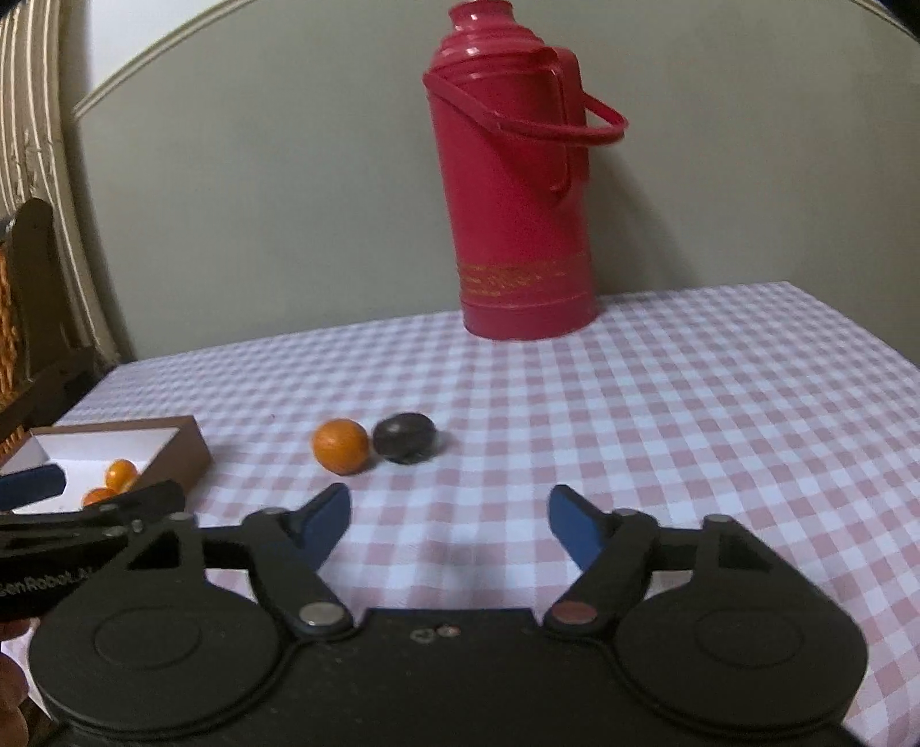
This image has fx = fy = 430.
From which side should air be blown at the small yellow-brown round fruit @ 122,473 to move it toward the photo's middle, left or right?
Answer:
left
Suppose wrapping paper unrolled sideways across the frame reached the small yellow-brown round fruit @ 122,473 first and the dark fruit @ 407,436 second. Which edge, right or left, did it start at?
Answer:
left
